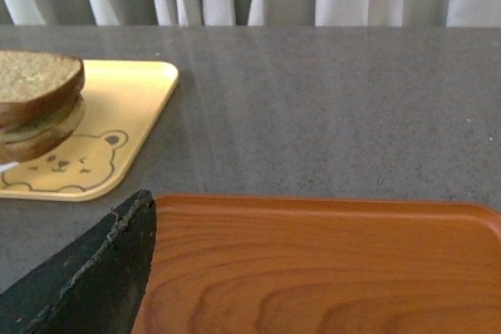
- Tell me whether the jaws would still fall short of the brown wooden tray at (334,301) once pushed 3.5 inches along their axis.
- Yes
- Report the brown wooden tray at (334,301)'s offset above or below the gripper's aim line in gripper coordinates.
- Down by 8.9 inches
